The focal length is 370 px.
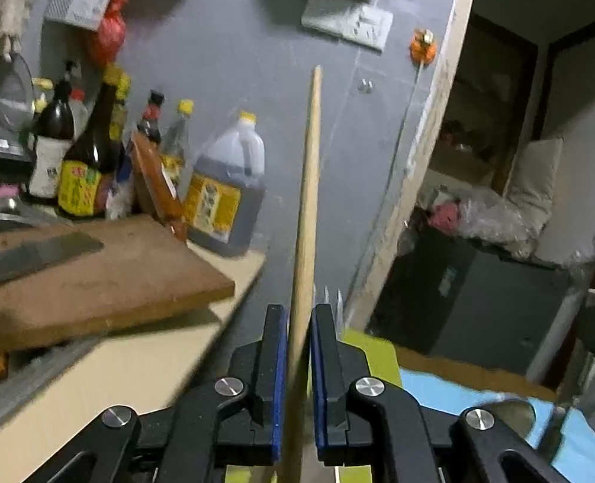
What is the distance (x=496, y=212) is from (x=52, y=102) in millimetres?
1361

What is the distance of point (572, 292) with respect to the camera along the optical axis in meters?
1.070

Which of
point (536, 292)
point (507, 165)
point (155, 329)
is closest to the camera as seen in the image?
point (155, 329)

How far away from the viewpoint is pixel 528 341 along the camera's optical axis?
113.6 centimetres

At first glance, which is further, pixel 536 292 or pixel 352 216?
pixel 536 292

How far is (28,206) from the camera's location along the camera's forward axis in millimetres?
501

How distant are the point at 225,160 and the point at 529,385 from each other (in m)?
0.641

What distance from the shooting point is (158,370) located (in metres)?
0.298

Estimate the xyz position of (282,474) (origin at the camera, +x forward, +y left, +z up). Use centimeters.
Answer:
(8.9, 0.4, -6.7)

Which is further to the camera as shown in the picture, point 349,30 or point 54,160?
point 349,30

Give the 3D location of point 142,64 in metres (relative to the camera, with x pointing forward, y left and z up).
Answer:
(0.667, 0.336, 0.378)

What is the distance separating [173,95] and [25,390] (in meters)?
0.637

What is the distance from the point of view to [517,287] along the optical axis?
3.548ft

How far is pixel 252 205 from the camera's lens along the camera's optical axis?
25.21 inches

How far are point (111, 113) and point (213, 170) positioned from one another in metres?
0.210

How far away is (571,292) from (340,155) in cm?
108.6

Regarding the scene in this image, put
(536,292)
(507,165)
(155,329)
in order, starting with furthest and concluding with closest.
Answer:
(507,165) > (536,292) > (155,329)

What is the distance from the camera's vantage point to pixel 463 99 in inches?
71.50

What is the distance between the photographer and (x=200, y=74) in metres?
0.665

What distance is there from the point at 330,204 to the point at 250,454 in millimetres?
654

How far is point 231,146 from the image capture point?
0.624m

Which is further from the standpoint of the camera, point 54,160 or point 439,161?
point 439,161

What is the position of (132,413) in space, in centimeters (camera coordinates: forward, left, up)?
(6.7, 3.6, -3.8)
